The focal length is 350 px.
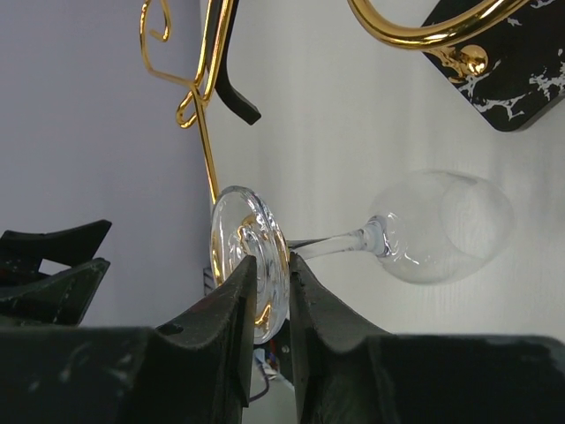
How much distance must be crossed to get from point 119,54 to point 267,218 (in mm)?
785

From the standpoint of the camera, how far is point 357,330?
0.07 metres

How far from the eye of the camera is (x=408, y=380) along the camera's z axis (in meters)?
0.03

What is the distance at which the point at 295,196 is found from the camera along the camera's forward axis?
56.4 cm

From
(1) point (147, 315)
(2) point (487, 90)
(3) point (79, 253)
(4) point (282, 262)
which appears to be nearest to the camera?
(4) point (282, 262)

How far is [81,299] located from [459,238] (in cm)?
39.7

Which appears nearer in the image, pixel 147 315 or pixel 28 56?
pixel 28 56

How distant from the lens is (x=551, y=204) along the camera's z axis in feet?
0.91

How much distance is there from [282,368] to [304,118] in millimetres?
446

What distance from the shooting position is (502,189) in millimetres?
305

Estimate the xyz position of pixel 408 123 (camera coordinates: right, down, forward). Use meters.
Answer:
(0.138, -0.100, 0.378)

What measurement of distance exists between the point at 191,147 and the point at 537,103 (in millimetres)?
742

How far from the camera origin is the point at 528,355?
0.107 feet

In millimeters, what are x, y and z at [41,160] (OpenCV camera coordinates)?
(-489, -111, 694)

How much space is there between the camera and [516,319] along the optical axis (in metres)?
0.31

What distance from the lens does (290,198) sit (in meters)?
0.57

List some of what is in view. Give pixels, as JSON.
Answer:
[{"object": "gold wire", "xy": [205, 132]}]
